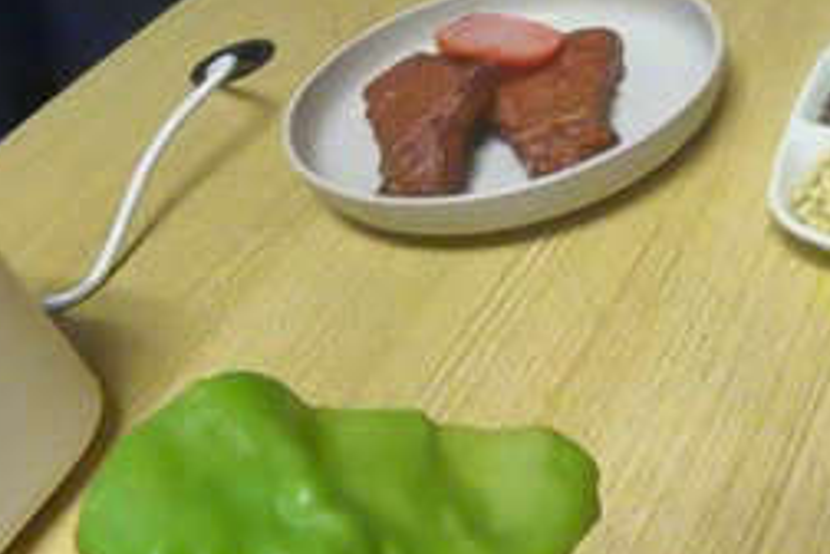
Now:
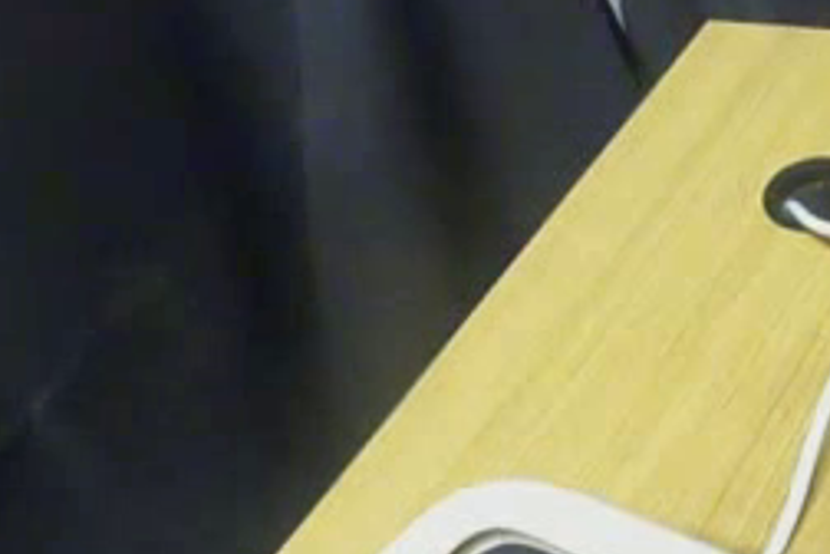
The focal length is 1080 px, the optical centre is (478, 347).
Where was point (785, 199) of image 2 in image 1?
[206, 70]
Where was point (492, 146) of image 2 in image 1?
hidden
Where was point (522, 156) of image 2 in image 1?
hidden
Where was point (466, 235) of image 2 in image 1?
hidden
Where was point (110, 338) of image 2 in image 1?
out of view
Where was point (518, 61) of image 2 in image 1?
[101, 42]
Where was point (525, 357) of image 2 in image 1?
out of view
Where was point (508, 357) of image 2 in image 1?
out of view
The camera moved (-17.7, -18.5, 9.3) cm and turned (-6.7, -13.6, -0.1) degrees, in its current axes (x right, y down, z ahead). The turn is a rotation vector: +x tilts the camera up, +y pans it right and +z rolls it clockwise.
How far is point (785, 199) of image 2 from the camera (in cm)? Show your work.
Match in image 1: (206, 70)
Lens distortion: too large to triangulate
Depth by eye: about 54.1 cm
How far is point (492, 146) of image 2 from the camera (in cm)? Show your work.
Match in image 1: hidden, so can't triangulate
Depth by eye: about 97.7 cm
